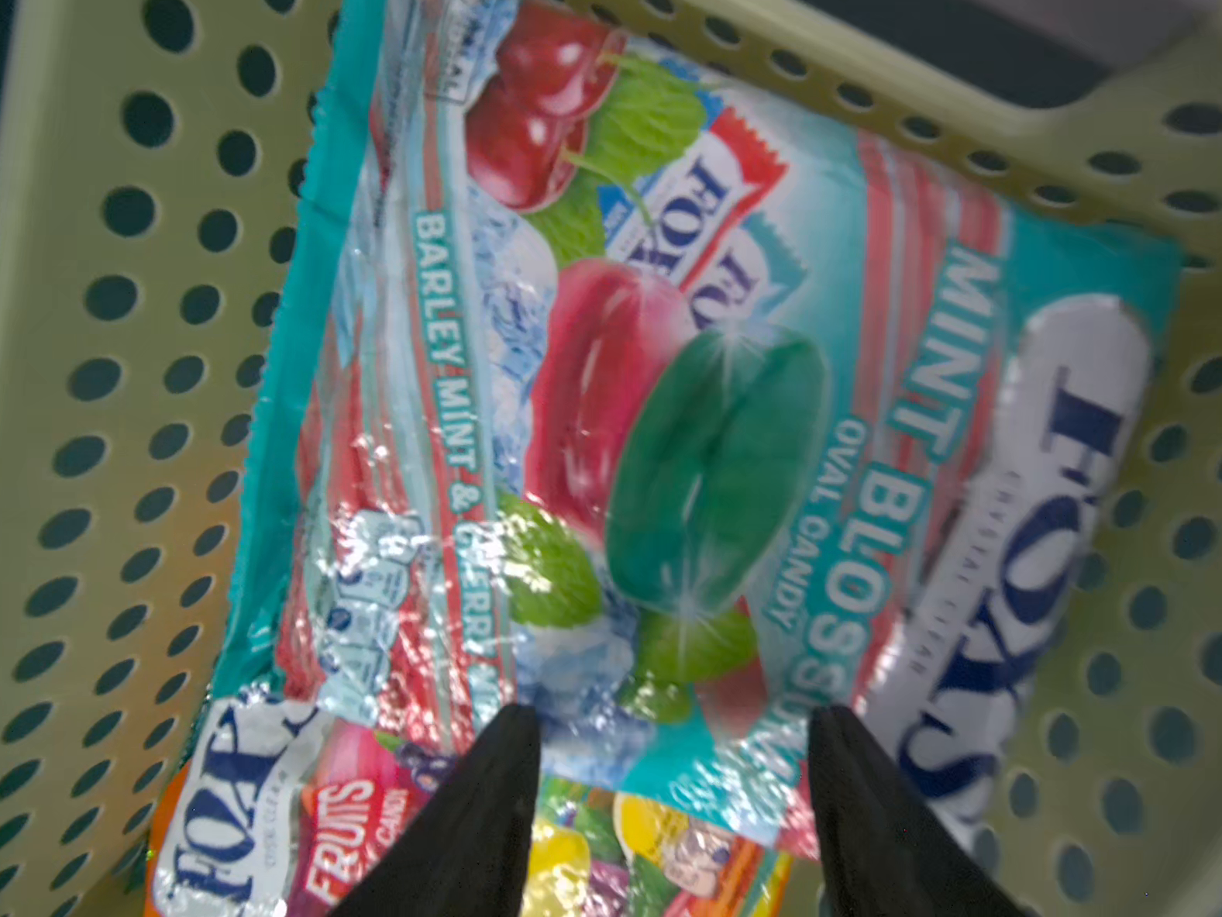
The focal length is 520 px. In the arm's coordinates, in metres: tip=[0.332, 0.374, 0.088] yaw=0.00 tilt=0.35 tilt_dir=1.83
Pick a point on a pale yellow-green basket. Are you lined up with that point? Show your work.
Pale yellow-green basket: pixel (1217, 673)
Where the gripper would land: (668, 720)
Error right in the image ≈ 0.099 m
Error up in the image ≈ 0.012 m
Image right, in the arm's axes = (cos(yaw), sin(yaw)) = (cos(0.00), sin(0.00)) = (1.000, 0.000)
Image up, in the arm's axes = (-sin(yaw), cos(yaw)) = (0.000, 1.000)
Move = error right · image right + error up · image up = 0.099 · (1.000, 0.000) + 0.012 · (0.000, 1.000) = (0.099, 0.012) m
Goal = tip + move = (0.332, 0.374) + (0.099, 0.012) = (0.431, 0.386) m
Distance to move = √(0.099² + 0.012²) = 0.100 m
Lined up (within 0.02 m)? 0.100 ≥ 0.02, so no
